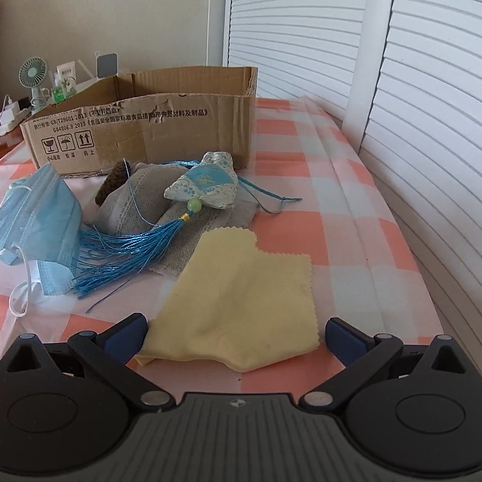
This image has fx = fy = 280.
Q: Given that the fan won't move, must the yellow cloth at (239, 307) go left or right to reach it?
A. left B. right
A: A
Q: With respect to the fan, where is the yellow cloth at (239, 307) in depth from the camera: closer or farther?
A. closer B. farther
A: A
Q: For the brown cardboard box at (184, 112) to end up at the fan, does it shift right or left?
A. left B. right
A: A
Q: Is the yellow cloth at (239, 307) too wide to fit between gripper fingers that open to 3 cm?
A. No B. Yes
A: B
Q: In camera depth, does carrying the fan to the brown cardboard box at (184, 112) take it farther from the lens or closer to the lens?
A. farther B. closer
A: B
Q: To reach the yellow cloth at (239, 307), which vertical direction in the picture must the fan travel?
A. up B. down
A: B
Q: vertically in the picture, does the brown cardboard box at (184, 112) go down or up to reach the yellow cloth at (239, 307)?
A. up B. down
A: B
